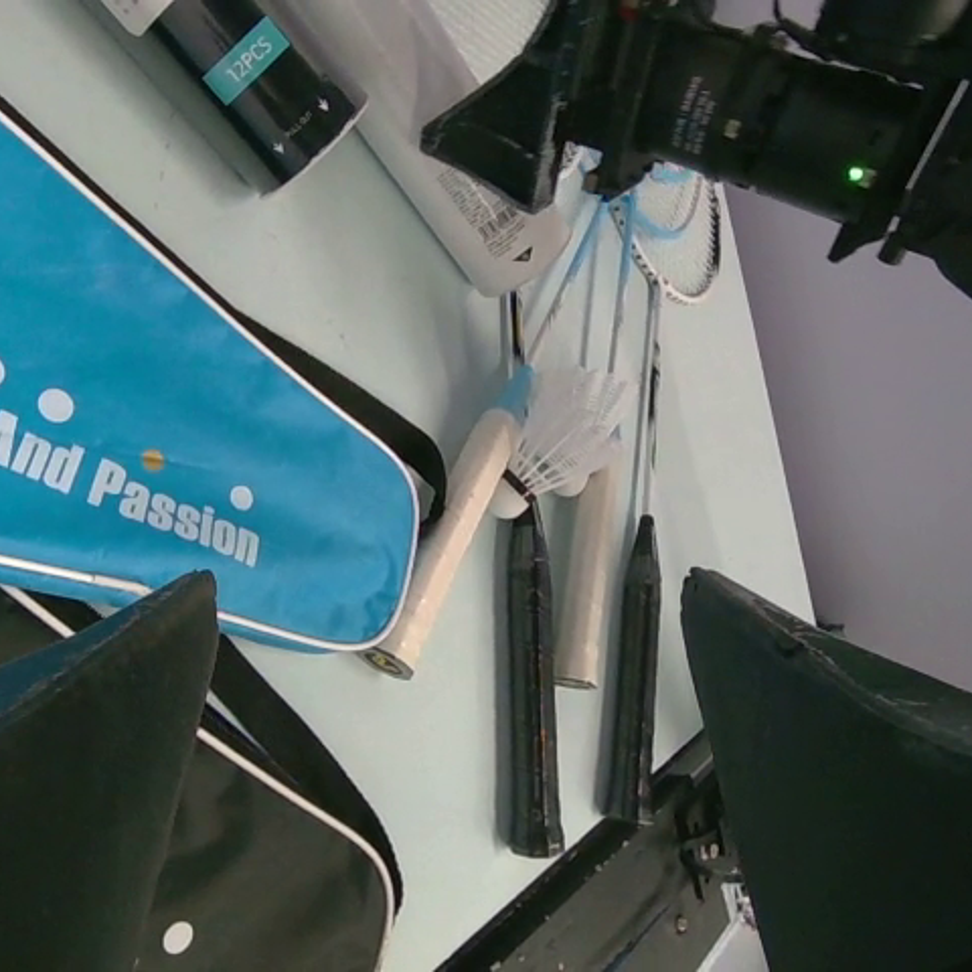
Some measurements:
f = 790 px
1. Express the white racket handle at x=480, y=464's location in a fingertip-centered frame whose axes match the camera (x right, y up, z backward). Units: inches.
0.6, 1.3, -11.0
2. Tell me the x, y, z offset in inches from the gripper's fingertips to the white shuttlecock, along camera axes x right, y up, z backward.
3.0, 2.8, -13.1
